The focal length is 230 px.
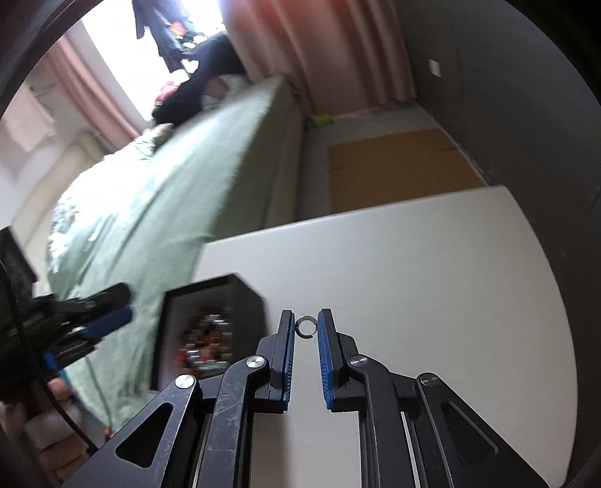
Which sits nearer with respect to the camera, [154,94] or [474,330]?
[474,330]

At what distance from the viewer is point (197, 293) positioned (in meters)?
0.229

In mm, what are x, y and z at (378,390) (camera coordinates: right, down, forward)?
(23, 41, 60)

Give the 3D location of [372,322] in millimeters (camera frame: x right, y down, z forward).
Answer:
(60, 56, 189)

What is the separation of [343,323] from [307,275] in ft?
0.213

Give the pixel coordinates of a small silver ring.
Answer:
(306, 327)

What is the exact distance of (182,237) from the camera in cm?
38.1

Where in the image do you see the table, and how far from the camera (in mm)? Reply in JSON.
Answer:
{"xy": [413, 282], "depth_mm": 194}

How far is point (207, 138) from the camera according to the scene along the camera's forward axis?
2.422 feet

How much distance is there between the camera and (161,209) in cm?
50.8

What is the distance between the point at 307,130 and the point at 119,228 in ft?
4.209

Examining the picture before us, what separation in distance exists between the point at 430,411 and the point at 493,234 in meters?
0.216

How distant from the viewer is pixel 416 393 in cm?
6.1

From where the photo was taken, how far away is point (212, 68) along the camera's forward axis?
105.1 cm

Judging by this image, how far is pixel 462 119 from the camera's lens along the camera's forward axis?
697 mm

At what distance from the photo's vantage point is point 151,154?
3.710 feet

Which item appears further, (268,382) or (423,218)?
(423,218)

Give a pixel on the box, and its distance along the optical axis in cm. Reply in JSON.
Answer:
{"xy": [210, 330], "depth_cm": 20.4}

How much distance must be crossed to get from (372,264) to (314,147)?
120.5 centimetres

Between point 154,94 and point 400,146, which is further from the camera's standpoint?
point 154,94
